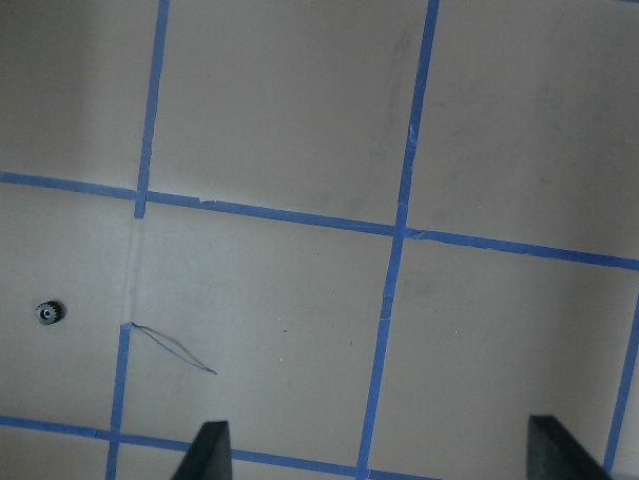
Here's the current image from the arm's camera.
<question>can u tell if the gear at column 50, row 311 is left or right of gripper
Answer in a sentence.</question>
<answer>The gear at column 50, row 311 is positioned to the gripper's left.</answer>
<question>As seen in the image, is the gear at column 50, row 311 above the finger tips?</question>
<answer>Yes.</answer>
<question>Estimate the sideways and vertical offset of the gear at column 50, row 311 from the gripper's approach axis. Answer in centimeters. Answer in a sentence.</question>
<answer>The gripper should go 29.0 centimeters to the left and 3.2 centimeters down.</answer>
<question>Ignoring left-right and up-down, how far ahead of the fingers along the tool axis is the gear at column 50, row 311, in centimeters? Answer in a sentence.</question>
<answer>Moving straight along its axis, the tool tip reaches the level of the gear at column 50, row 311 after 30.5 centimeters.</answer>
